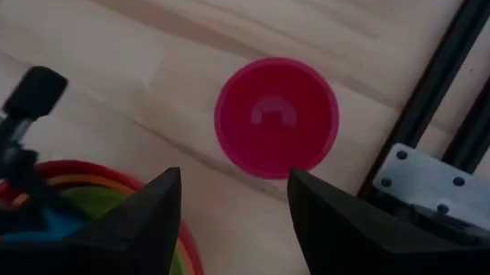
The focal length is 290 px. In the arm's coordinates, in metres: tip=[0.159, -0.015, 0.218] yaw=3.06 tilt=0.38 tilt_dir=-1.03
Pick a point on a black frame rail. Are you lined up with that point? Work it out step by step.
Black frame rail: at (437, 81)
Going straight down, the gripper lands at: (262, 134)
Offset right in the picture ≈ 0.166 m
Offset up in the picture ≈ 0.054 m
Picture right, in the arm's axes = (cos(yaw), sin(yaw)) = (cos(3.06), sin(3.06)) = (-0.997, 0.082)
Picture up, in the arm's axes = (-sin(yaw), cos(yaw)) = (-0.082, -0.997)
Move = offset right · picture right + offset up · picture up = 0.166 · (-0.997, 0.082) + 0.054 · (-0.082, -0.997) = (-0.170, -0.040) m
Goal = tip + move = (0.159, -0.015) + (-0.170, -0.040) = (-0.011, -0.055) m
Distance to move = √((-0.170)² + (-0.040)²) = 0.175 m
Lined up (within 0.02 m)? 0.175 ≥ 0.02, so no
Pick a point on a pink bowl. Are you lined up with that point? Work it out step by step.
Pink bowl: at (276, 116)
Going straight down, the gripper lands at: (262, 134)
Offset right in the picture ≈ 0.014 m
Offset up in the picture ≈ 0.019 m
Picture right, in the arm's axes = (cos(yaw), sin(yaw)) = (cos(3.06), sin(3.06)) = (-0.997, 0.082)
Picture up, in the arm's axes = (-sin(yaw), cos(yaw)) = (-0.082, -0.997)
Move = offset right · picture right + offset up · picture up = 0.014 · (-0.997, 0.082) + 0.019 · (-0.082, -0.997) = (-0.016, -0.018) m
Goal = tip + move = (0.159, -0.015) + (-0.016, -0.018) = (0.143, -0.033) m
Distance to move = √((-0.016)² + (-0.018)²) = 0.024 m
Lined up (within 0.02 m)? 0.024 ≥ 0.02, so no
